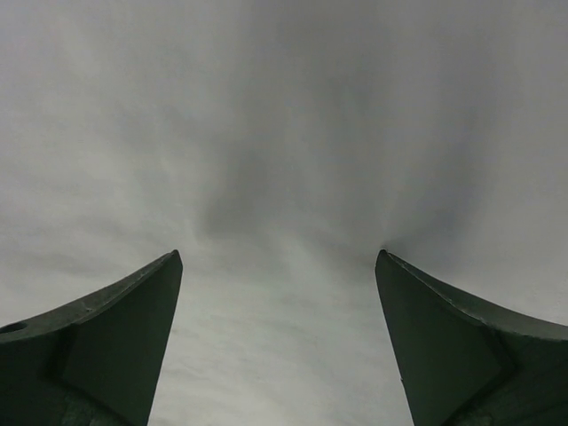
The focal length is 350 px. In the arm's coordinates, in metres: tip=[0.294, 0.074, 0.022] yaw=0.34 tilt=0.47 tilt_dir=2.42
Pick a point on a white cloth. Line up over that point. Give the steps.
White cloth: at (275, 139)
Going straight down, the gripper lands at: (285, 246)
Offset right in the picture ≈ -0.004 m
Offset up in the picture ≈ 0.050 m
Picture right, in the arm's axes = (cos(yaw), sin(yaw)) = (cos(0.34), sin(0.34)) = (0.943, 0.333)
Picture up, in the arm's axes = (-sin(yaw), cos(yaw)) = (-0.333, 0.943)
Move = offset right × picture right + offset up × picture up = -0.004 × (0.943, 0.333) + 0.050 × (-0.333, 0.943) = (-0.020, 0.046) m
Goal = tip + move = (0.294, 0.074) + (-0.020, 0.046) = (0.274, 0.120) m
Distance to move = √((-0.020)² + 0.046²) = 0.050 m
Lined up before moving (within 0.02 m)? 0.050 ≥ 0.02, so no
